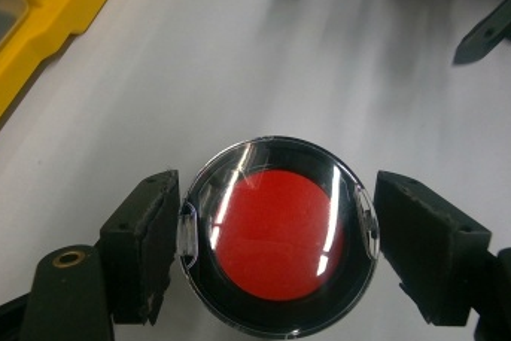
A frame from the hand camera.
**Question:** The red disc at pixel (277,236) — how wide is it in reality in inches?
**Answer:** 1.3 inches

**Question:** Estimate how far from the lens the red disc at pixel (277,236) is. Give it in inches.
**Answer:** 3.3 inches

